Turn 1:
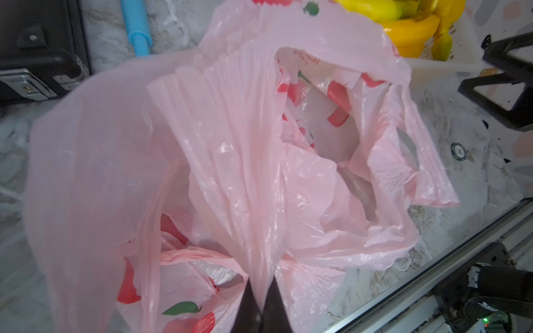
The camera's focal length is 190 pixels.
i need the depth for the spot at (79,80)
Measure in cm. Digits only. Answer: 22.5
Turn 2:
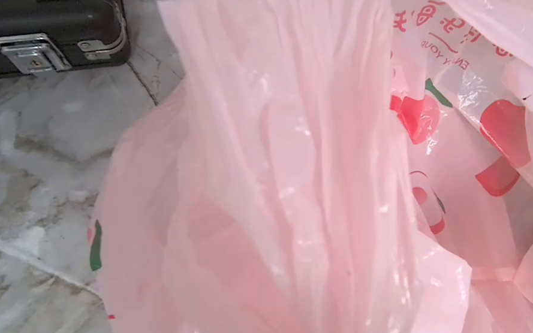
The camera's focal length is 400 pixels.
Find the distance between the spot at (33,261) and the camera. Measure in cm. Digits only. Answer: 29.9
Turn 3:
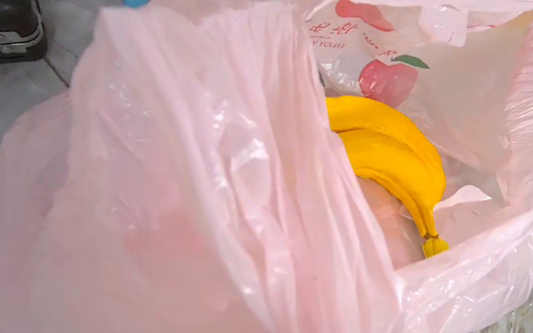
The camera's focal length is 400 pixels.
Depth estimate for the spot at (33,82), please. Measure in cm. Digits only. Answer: 34.1
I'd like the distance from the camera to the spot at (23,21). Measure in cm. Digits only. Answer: 30.0
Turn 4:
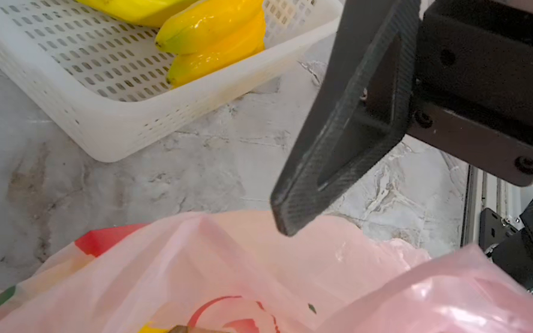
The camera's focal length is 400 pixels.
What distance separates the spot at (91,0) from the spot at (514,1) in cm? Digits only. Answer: 41.6
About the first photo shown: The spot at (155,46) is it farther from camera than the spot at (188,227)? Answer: yes
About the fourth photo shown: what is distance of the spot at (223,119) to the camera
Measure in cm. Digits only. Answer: 45.7
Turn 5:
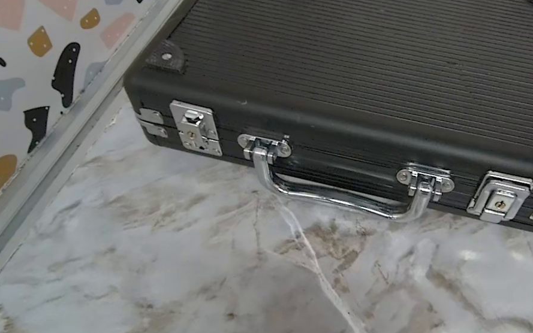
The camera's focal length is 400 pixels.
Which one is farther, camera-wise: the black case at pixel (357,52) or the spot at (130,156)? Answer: spot at (130,156)
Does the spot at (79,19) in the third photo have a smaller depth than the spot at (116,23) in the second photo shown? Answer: no
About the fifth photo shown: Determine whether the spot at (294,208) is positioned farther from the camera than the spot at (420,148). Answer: yes
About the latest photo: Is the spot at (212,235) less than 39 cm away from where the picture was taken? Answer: yes
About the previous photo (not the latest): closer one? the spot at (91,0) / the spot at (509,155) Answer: spot at (509,155)
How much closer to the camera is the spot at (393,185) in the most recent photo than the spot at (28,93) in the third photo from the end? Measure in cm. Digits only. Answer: 10.2
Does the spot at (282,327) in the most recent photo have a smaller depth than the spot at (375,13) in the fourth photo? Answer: no
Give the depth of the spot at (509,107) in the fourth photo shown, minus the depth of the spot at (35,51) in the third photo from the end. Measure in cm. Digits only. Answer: -20.4
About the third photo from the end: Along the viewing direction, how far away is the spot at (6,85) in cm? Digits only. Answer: 33.7
